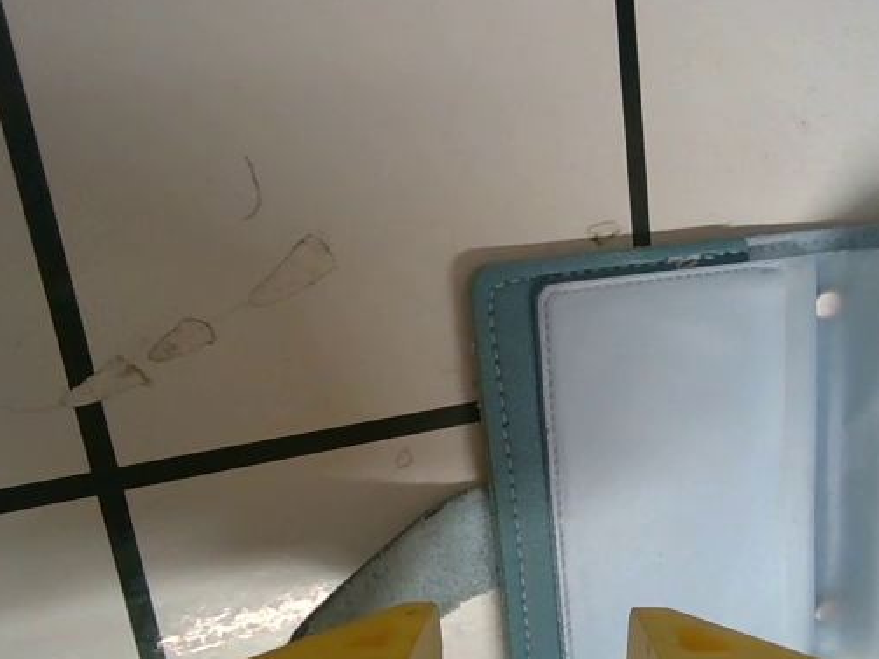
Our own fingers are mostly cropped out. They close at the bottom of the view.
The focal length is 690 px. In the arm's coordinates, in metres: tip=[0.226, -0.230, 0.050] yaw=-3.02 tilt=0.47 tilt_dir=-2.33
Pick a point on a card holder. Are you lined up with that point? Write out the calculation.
Card holder: at (504, 418)
Going straight down, the gripper lands at: (454, 532)
Error right in the image ≈ 0.010 m
Error up in the image ≈ 0.022 m
Image right, in the arm's axes = (cos(yaw), sin(yaw)) = (cos(-3.02), sin(-3.02)) = (-0.993, -0.121)
Image up, in the arm's axes = (-sin(yaw), cos(yaw)) = (0.121, -0.993)
Move = error right * image right + error up * image up = 0.010 * (-0.993, -0.121) + 0.022 * (0.121, -0.993) = (-0.007, -0.023) m
New position = tip + move = (0.226, -0.230) + (-0.007, -0.023) = (0.219, -0.253) m
Distance to move = sqrt((-0.007)^2 + (-0.023)^2) = 0.024 m
Lined up (within 0.02 m)? 0.024 >= 0.02, so no
